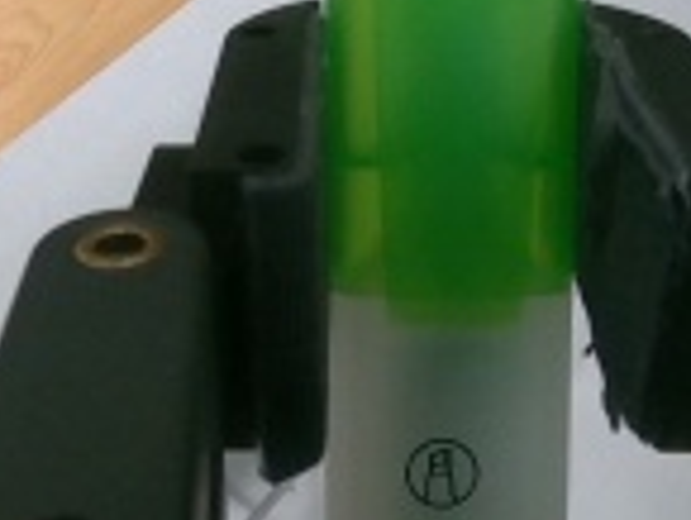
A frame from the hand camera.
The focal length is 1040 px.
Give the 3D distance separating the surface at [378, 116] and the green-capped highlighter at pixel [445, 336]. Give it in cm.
2.1 cm
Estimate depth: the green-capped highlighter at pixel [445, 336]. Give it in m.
0.095 m
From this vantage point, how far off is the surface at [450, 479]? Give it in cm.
9.9 cm
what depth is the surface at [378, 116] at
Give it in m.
0.094 m
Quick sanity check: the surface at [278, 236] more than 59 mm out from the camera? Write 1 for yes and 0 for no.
1
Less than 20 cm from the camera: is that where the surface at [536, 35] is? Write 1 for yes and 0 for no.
1
